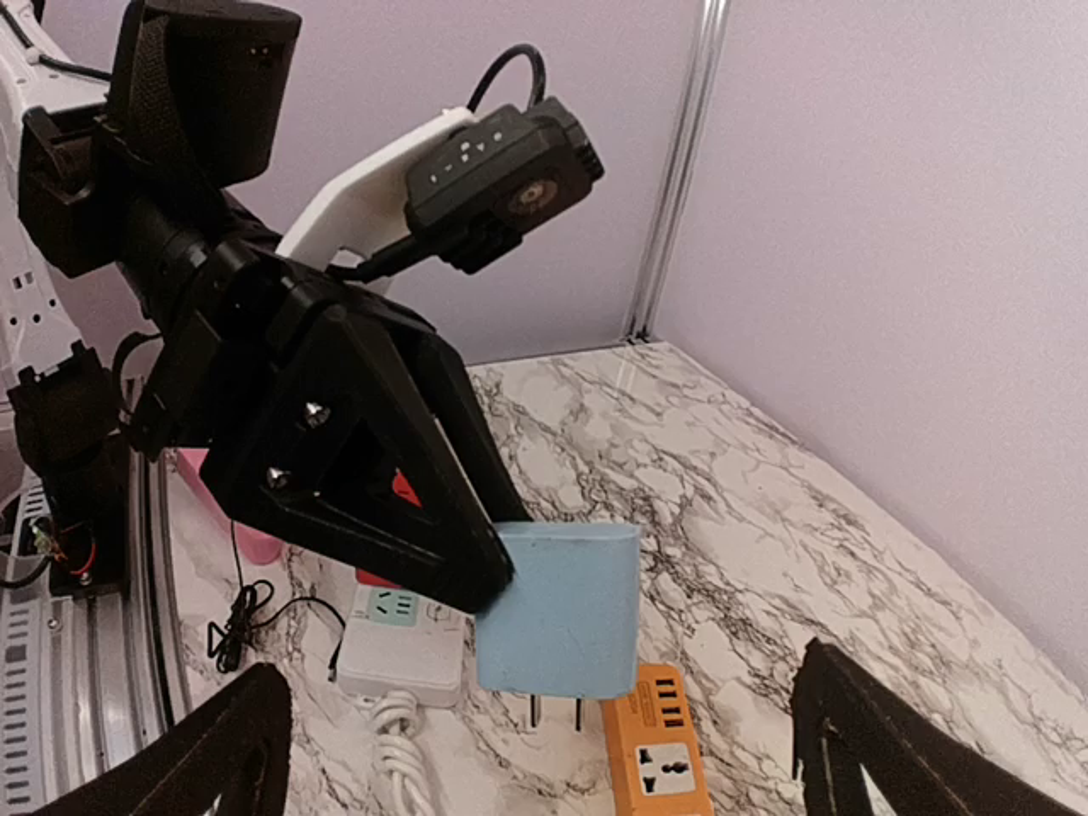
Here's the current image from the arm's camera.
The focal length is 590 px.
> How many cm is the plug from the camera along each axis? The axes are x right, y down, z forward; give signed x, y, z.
(0.8, 5.0, 13.5)
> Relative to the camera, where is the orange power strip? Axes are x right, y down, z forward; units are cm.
(7.9, 20.9, 30.8)
